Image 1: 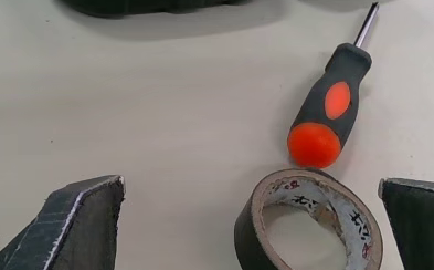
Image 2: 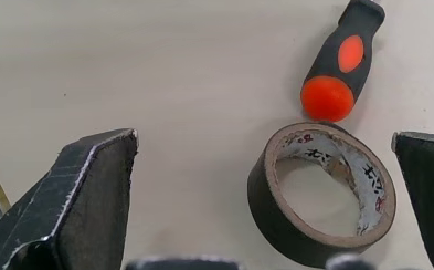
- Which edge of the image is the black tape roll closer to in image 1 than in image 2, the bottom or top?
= bottom
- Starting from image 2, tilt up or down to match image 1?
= up
